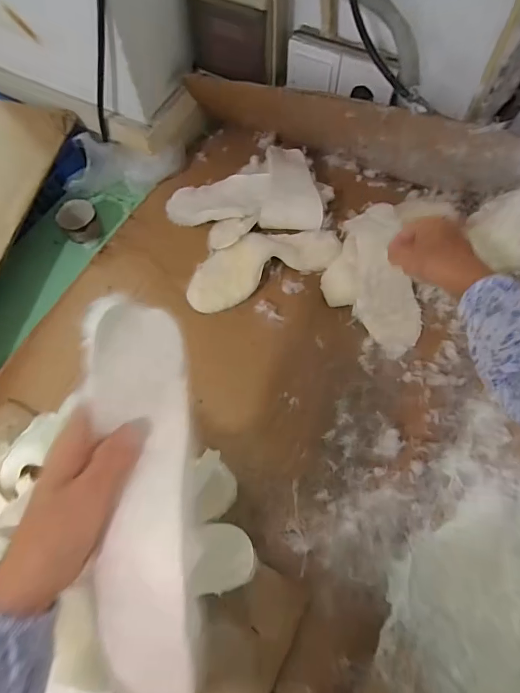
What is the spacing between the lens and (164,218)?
0.68 metres

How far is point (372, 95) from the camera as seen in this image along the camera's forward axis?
623 mm

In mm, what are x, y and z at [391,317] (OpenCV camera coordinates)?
(186, -41, 578)

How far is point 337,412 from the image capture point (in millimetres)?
537

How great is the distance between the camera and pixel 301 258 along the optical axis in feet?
2.06

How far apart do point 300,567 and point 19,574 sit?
330 millimetres

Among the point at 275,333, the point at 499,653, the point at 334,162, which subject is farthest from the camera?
the point at 334,162

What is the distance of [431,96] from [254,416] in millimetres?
542

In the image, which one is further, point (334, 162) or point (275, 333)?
point (334, 162)

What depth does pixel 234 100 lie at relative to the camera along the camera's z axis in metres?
0.67

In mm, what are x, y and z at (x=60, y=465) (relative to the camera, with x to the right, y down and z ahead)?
(-127, 76, 259)

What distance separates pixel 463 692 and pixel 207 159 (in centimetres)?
83.0

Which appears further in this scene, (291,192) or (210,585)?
(291,192)

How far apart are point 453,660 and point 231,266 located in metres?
0.53

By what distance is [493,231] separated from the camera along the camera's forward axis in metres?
0.56

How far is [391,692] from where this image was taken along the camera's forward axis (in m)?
0.39

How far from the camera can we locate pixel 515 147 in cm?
53.4

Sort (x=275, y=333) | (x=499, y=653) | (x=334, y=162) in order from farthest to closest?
(x=334, y=162) → (x=275, y=333) → (x=499, y=653)

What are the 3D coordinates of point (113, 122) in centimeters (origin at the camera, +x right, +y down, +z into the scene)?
(-24.0, -36.7, 66.7)

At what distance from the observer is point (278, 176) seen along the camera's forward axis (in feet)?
2.09

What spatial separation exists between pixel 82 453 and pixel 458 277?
35.3cm

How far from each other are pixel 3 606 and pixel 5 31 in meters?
0.81
